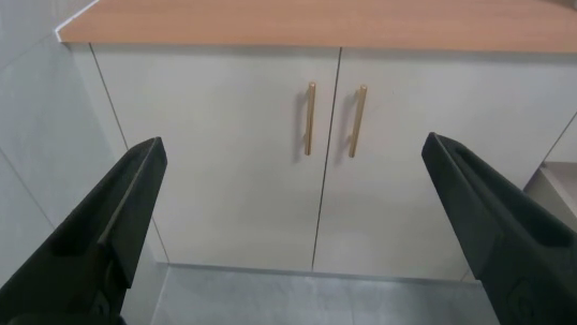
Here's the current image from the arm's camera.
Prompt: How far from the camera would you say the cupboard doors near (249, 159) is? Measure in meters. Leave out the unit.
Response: 0.660

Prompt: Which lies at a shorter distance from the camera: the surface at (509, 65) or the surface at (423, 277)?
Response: surface at (509, 65)

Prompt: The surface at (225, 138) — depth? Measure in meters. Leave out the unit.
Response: 0.627

